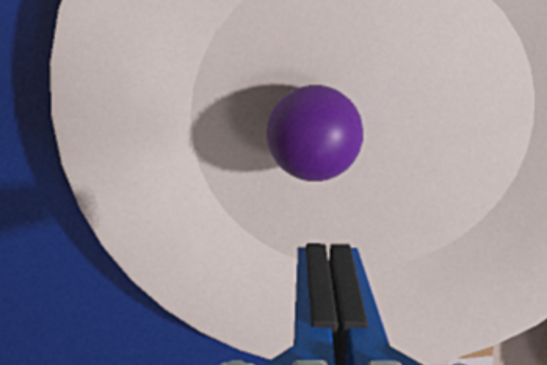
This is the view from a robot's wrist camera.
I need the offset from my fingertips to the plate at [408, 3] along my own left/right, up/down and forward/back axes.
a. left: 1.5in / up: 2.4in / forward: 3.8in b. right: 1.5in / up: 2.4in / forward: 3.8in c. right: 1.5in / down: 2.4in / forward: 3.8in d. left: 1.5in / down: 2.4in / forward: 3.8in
b.
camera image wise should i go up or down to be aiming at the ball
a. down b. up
b.
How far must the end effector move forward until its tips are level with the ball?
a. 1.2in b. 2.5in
b.
